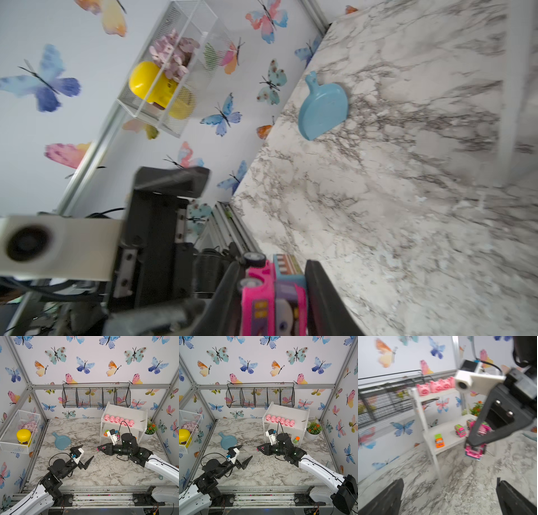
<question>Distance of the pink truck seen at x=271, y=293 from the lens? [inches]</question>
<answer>2.9 inches</answer>
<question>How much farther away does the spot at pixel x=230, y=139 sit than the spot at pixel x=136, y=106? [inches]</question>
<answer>8.9 inches</answer>
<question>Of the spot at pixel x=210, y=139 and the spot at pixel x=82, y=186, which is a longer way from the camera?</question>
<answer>the spot at pixel x=210, y=139</answer>
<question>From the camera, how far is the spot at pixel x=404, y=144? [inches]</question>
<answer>13.2 inches</answer>
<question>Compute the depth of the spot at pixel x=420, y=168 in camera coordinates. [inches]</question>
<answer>12.0 inches</answer>
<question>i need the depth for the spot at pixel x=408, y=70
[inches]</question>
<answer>15.1 inches</answer>
